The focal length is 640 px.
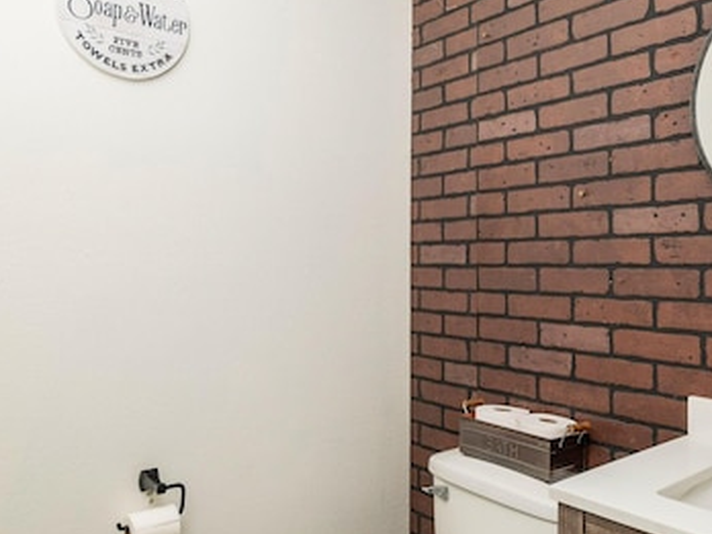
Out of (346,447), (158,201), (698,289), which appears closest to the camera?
(698,289)

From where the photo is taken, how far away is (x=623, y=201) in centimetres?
148

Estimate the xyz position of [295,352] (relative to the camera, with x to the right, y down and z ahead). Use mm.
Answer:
(-166, 242, 1835)

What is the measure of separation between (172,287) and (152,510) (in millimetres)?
525

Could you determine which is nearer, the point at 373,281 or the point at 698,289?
the point at 698,289

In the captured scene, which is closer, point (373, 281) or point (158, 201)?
point (158, 201)

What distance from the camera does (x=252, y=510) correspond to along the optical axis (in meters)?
1.76

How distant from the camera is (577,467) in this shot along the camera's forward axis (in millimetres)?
1522

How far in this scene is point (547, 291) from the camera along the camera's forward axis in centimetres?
168

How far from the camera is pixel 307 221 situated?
6.09ft

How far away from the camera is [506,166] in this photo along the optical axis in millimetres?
1796

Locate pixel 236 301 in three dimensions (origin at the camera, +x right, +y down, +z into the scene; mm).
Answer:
(-313, 91, 1728)

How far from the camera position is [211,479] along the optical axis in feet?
5.55

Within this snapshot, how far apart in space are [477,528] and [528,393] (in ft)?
1.27

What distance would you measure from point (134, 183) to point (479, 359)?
1.06 metres

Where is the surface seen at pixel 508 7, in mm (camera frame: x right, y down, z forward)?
(441, -747, 1772)

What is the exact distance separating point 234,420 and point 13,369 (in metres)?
0.54

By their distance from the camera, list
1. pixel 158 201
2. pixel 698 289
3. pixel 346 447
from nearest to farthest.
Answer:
pixel 698 289, pixel 158 201, pixel 346 447

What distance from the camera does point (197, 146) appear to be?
166 cm

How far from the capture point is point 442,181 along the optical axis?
78.9 inches

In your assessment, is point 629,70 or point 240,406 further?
point 240,406

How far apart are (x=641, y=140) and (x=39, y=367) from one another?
57.5 inches

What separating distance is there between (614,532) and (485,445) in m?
0.63
